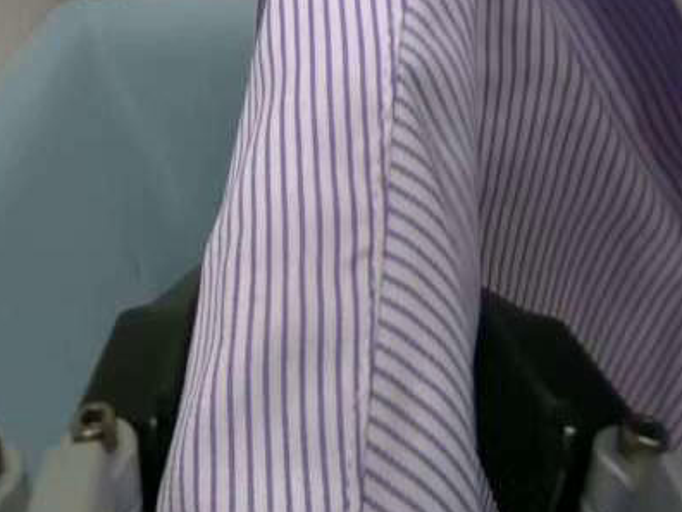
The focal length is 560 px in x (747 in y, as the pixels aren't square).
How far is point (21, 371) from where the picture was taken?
0.563m

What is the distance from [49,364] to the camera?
0.600 metres

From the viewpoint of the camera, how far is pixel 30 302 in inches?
23.37

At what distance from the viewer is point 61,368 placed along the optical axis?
61.6cm

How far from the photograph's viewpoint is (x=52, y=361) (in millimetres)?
606

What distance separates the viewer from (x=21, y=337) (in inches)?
22.52

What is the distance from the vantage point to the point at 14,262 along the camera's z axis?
23.16 inches

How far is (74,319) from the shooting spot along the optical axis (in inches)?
25.68

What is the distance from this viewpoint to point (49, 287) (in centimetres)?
62.1
